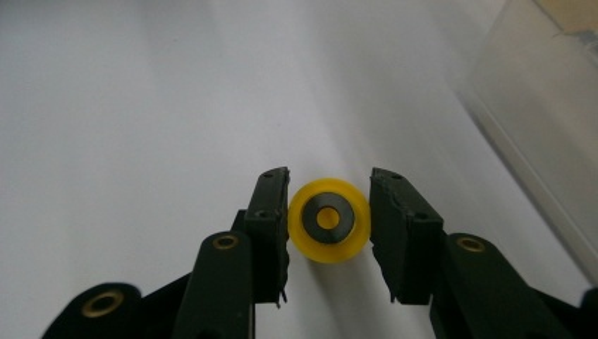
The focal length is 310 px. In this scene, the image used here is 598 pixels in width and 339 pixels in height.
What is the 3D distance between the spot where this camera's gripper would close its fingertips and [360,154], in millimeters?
35

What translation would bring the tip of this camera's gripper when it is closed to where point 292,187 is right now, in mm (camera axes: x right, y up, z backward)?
(-11, 1, -23)

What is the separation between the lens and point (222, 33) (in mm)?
171

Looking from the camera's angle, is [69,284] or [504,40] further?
[504,40]

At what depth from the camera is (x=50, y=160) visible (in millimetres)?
151

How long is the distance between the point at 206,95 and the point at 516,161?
14.7cm

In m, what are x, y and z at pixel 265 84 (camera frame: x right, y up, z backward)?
(-0.016, 0.044, -0.156)

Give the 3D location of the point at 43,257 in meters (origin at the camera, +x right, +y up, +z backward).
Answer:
(-0.112, -0.038, -0.133)

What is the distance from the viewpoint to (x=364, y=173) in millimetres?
134

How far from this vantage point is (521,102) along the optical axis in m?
0.140

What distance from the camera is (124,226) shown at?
13.5 cm

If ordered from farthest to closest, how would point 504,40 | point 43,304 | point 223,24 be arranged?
point 223,24, point 504,40, point 43,304

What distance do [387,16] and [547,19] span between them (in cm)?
8.0

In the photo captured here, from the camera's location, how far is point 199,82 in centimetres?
16.0

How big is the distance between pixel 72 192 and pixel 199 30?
10.8cm

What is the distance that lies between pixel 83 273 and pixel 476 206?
0.547 feet

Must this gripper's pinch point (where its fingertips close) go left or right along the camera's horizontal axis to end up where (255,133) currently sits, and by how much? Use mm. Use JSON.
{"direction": "left", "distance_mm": 29}

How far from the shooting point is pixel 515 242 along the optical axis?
0.119 m

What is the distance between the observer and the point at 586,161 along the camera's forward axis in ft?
0.419

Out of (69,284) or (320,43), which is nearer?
(69,284)

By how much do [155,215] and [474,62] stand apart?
16.8cm

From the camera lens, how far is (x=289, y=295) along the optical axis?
0.390 ft

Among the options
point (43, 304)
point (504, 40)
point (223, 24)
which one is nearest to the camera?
point (43, 304)

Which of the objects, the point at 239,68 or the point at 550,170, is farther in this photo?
the point at 239,68

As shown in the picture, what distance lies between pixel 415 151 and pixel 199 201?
0.099 m

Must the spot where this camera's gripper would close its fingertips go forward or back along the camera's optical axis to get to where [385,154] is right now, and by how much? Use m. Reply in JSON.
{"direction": "forward", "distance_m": 0.025}

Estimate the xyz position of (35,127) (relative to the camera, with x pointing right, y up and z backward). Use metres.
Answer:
(-0.137, 0.022, -0.158)
